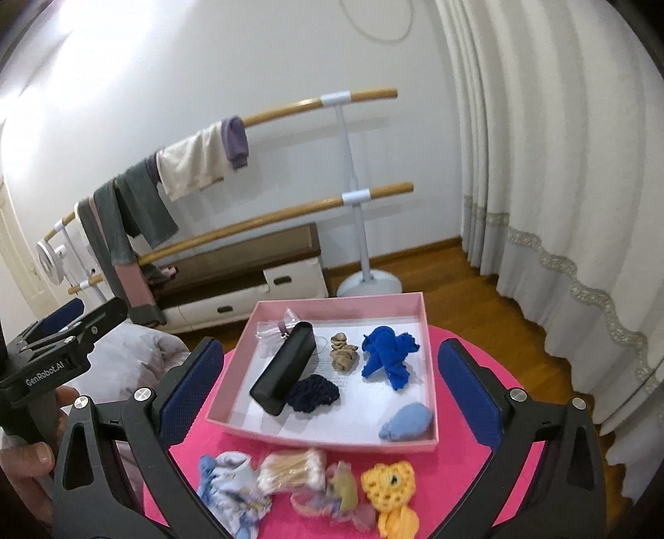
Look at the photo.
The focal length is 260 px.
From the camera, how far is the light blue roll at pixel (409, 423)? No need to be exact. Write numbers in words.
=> Twenty-two centimetres.
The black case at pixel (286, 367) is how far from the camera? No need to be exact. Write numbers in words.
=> Thirty-two centimetres.
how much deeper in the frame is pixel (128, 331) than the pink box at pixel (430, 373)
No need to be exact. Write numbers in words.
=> Twenty-seven centimetres.
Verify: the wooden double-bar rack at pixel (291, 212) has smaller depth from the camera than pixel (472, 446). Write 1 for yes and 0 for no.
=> 0
